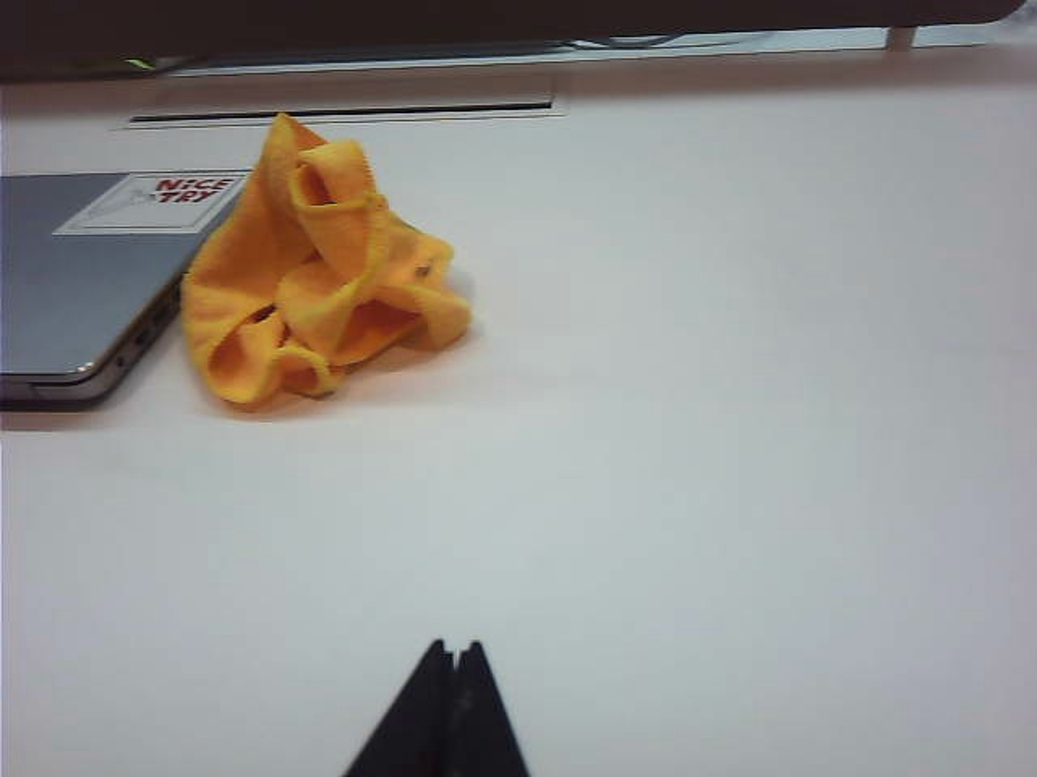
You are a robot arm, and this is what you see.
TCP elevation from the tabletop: 4.4 in
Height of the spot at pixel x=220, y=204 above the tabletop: 0.7 in
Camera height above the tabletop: 7.9 in
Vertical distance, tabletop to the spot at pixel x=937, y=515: 0.0 in
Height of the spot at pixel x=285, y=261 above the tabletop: 1.1 in
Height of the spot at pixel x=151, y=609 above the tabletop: 0.0 in
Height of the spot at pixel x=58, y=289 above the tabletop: 0.8 in
